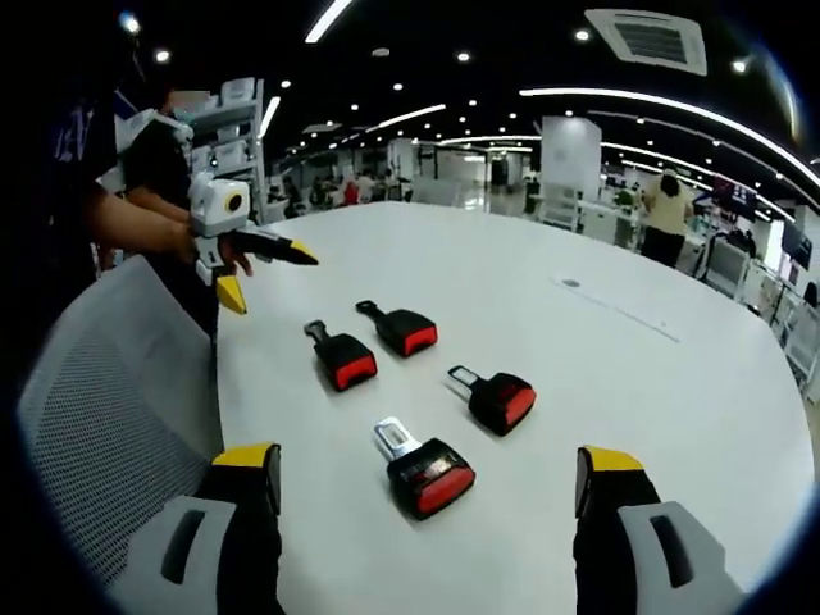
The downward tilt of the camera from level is 28 degrees.
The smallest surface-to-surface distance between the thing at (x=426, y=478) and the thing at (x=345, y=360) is 0.06 metres.
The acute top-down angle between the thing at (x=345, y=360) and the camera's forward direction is 41 degrees.
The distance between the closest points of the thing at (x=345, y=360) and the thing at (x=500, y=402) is 0.07 metres.
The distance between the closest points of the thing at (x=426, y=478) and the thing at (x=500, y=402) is 0.05 metres.
